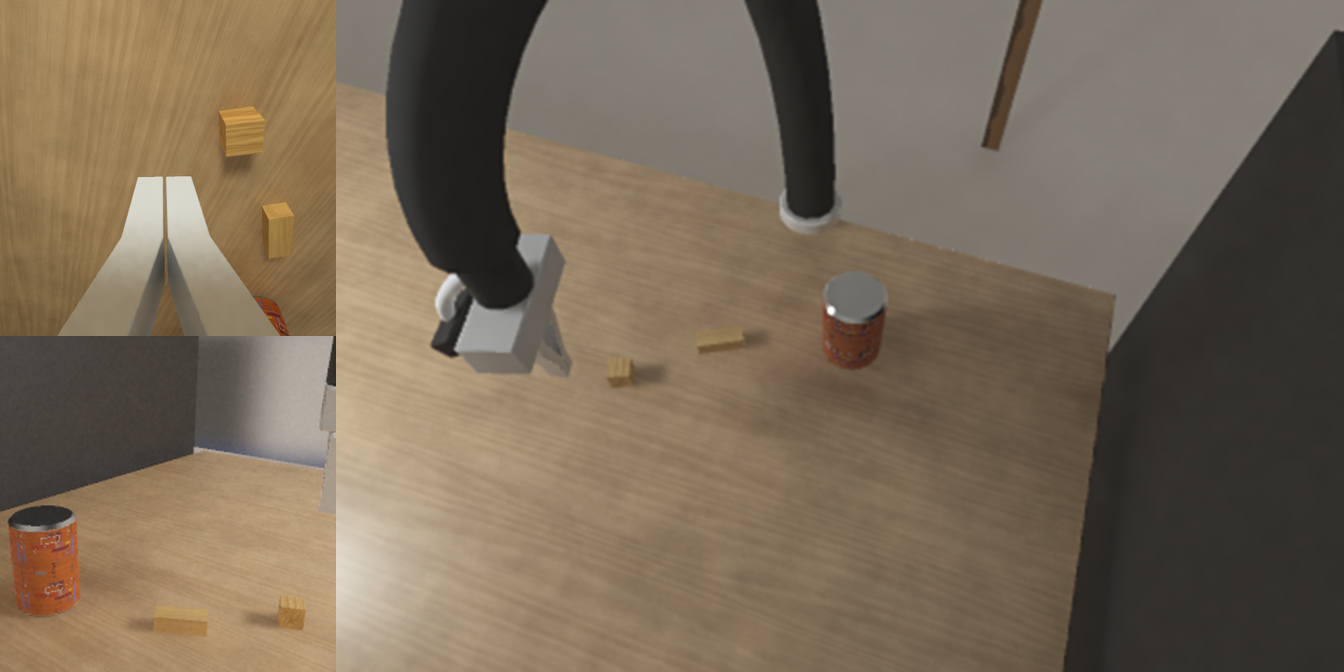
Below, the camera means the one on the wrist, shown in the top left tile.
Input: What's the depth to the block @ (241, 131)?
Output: The camera is 17.8 cm from the block @ (241, 131).
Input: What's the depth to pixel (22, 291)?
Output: The camera is 32.5 cm from pixel (22, 291).
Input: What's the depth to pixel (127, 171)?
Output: The camera is 22.6 cm from pixel (127, 171).
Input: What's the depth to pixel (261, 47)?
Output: The camera is 17.2 cm from pixel (261, 47).
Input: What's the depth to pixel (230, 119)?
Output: The camera is 18.1 cm from pixel (230, 119).
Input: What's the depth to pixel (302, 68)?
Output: The camera is 18.1 cm from pixel (302, 68).
